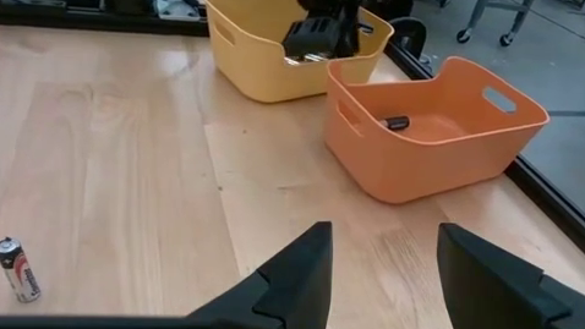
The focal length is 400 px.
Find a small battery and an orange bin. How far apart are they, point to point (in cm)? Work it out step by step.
Small battery: at (9, 250), depth: about 19.5 cm
Orange bin: at (392, 155), depth: about 31.5 cm
Difference across the image: about 20.8 cm
Depth difference = 31.5 - 19.5 = 12.0 cm
Total distance = sqrt(difference across the image^2 + depth difference^2) = sqrt(20.8^2 + 12.0^2) = 24.0 cm
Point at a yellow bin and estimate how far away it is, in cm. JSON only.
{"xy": [253, 16], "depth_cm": 49.7}
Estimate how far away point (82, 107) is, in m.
0.360
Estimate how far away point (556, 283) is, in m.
0.072
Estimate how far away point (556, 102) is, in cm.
301.9
